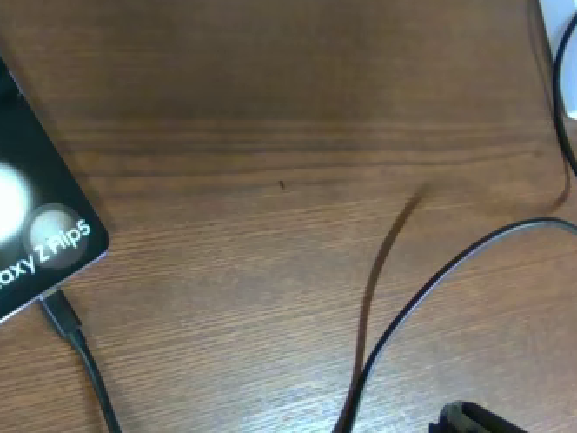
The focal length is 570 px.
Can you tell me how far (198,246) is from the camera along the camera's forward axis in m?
0.271

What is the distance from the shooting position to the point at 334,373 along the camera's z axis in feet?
1.000

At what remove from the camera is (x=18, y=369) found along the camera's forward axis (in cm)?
21.3

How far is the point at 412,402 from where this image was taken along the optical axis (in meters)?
0.333

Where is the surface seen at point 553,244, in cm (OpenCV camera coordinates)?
(18.2, 2.0, 43.4)

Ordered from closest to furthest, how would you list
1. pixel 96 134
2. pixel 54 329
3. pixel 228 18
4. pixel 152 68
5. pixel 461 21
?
pixel 54 329
pixel 96 134
pixel 152 68
pixel 228 18
pixel 461 21

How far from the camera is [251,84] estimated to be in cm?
30.6

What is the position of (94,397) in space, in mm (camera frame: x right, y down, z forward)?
(-83, 78, 230)

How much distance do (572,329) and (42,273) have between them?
0.366 meters

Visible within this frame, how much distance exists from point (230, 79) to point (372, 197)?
108 mm

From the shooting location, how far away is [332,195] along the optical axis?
1.065 ft

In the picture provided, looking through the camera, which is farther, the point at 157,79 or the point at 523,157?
the point at 523,157

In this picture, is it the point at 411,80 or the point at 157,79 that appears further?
the point at 411,80

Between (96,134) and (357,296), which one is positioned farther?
(357,296)

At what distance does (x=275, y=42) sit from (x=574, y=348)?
29.6 cm

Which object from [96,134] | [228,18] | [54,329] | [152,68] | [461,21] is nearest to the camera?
[54,329]

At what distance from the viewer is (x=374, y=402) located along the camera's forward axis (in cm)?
31.7

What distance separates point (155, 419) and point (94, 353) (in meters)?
0.041

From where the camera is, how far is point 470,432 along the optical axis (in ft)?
0.308

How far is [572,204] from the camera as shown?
455mm

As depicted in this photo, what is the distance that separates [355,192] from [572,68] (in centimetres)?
23.2

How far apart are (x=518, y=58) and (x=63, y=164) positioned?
1.152ft

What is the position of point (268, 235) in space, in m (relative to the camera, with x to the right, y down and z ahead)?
(-0.011, 0.010, 0.295)
